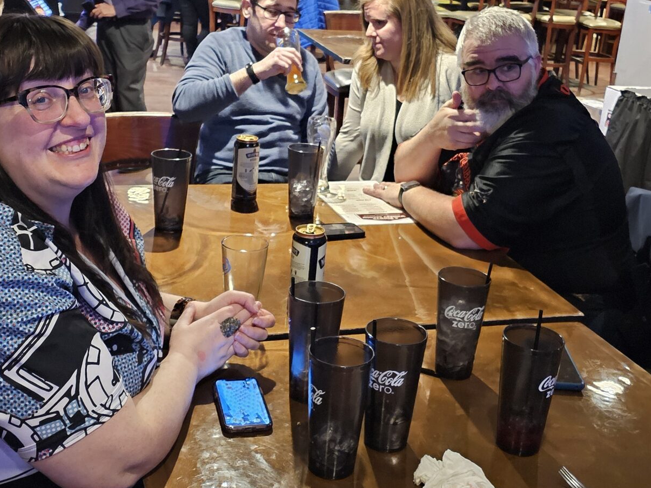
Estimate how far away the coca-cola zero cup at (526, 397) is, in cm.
124.1
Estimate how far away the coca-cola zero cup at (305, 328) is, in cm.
138.0
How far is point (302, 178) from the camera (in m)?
2.19
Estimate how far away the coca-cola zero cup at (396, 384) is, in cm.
122.0
